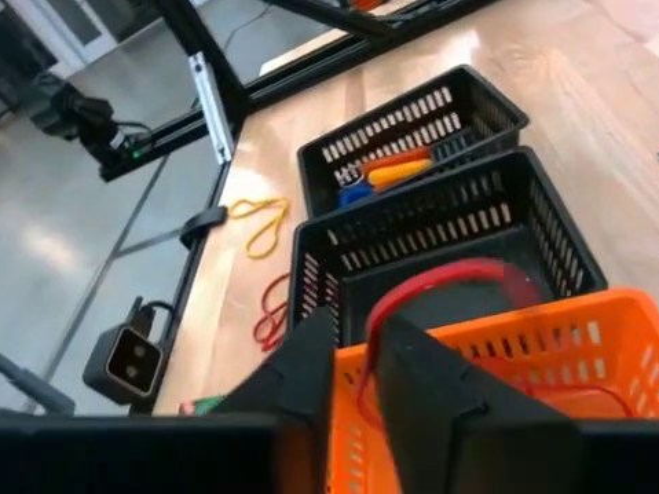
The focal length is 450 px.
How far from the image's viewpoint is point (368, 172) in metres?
0.380

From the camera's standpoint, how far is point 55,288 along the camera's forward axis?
8.159ft

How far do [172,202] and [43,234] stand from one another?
4.518 feet

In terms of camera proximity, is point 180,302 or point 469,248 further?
point 180,302

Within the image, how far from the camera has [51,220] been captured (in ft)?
10.826

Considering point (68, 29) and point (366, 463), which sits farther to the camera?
point (68, 29)

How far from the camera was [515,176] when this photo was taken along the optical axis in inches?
10.74

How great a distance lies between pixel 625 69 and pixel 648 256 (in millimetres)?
192

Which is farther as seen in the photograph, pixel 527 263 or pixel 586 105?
pixel 586 105

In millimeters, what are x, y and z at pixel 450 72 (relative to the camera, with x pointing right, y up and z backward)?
(97, 141, -364)

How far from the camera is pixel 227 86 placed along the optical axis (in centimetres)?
61.4

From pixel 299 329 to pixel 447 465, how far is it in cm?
3.9

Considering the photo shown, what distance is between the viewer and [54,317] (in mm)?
2264

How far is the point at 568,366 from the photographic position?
8.05 inches

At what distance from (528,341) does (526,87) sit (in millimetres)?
285

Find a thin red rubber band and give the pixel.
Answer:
[443, 280]

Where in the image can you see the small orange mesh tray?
(581,322)

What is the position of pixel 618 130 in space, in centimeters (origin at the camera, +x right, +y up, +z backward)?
(20.1, 8.2, -31.8)

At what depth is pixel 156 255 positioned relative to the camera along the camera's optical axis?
2214 millimetres
